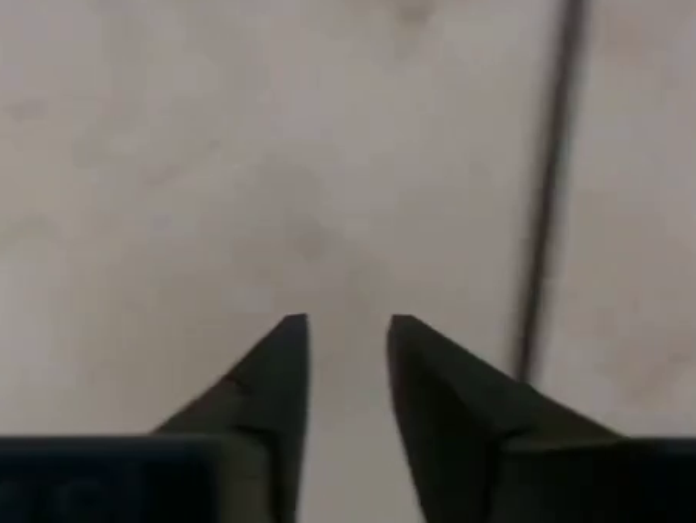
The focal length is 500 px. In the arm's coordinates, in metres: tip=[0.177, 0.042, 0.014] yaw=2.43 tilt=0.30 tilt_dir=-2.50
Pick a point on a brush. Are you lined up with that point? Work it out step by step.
Brush: at (556, 167)
Where the gripper would land: (330, 309)
Error right in the picture ~ 0.065 m
Error up in the picture ~ 0.038 m
Picture right, in the arm's axes = (cos(yaw), sin(yaw)) = (cos(2.43), sin(2.43)) = (-0.757, 0.653)
Picture up, in the arm's axes = (-sin(yaw), cos(yaw)) = (-0.653, -0.757)
Move = error right * picture right + error up * picture up = 0.065 * (-0.757, 0.653) + 0.038 * (-0.653, -0.757) = (-0.074, 0.014) m
Goal = tip + move = (0.177, 0.042) + (-0.074, 0.014) = (0.103, 0.056) m
Distance to move = sqrt((-0.074)**2 + 0.014**2) = 0.075 m
Lined up (within 0.02 m)? 0.075 >= 0.02, so no
